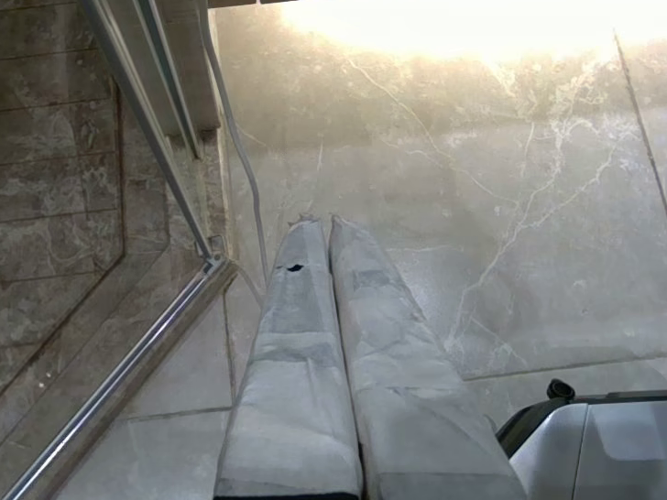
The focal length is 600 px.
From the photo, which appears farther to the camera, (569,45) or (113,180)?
(569,45)

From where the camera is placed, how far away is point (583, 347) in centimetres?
74.8

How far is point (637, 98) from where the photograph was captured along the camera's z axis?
85.4cm

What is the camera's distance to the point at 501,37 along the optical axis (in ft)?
2.83

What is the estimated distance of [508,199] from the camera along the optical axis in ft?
2.61

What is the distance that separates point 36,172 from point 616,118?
2.537ft

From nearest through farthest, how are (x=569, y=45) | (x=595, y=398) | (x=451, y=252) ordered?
(x=595, y=398)
(x=451, y=252)
(x=569, y=45)

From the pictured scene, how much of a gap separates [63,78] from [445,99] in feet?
1.70

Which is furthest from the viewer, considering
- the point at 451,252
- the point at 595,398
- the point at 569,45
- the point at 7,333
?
the point at 569,45

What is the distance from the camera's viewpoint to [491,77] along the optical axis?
2.769 feet

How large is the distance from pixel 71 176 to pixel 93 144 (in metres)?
0.05

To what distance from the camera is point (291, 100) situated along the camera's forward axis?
80.7 cm

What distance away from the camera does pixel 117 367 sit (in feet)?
2.13

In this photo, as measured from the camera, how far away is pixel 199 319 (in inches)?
27.89

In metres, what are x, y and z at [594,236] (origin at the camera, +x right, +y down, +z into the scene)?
(0.329, -0.015, 0.791)

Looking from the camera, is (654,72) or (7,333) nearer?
(7,333)

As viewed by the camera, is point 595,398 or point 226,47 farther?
point 226,47

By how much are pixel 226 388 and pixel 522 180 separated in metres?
0.47

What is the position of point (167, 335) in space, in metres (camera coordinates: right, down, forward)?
(-0.196, 0.101, 0.669)

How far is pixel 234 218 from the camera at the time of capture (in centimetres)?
74.5

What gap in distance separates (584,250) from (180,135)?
0.52 meters

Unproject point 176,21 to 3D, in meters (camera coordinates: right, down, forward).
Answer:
(-0.145, -0.208, 0.531)

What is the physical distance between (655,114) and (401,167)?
35.7 centimetres
